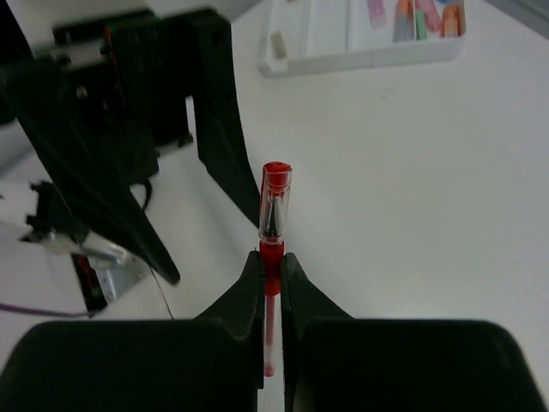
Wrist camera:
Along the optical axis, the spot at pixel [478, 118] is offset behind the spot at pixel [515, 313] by 0.090m.
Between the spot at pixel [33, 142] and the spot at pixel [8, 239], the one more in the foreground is the spot at pixel [33, 142].
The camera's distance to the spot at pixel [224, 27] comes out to 0.178m.
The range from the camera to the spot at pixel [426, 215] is 0.457m.
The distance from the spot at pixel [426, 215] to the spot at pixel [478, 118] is 0.166m.
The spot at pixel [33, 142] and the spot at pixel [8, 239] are 0.656m apart.
